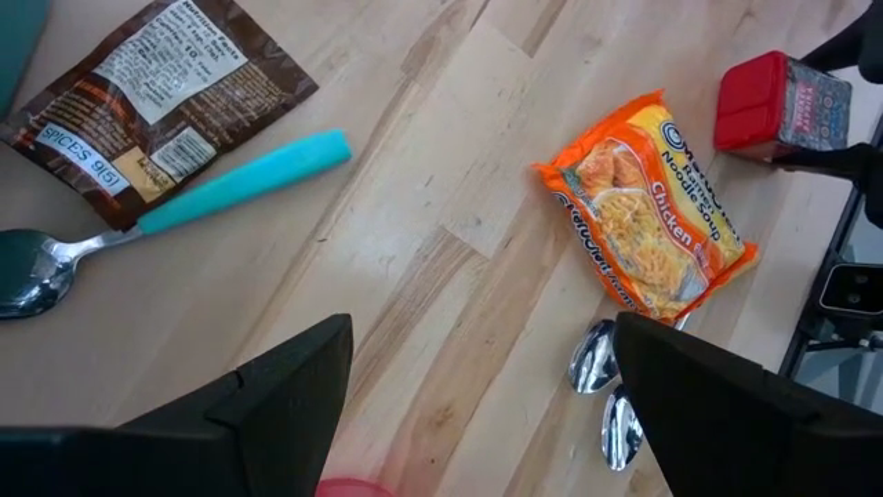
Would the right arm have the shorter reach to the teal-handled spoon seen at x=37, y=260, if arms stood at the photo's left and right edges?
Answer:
No.
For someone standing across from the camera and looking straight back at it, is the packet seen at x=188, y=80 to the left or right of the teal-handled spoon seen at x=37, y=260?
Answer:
Left.
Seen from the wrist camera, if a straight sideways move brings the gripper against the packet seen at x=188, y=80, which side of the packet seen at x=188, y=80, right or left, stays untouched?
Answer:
Left.
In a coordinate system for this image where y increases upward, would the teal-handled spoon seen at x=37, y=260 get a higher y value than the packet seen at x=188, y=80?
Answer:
No.
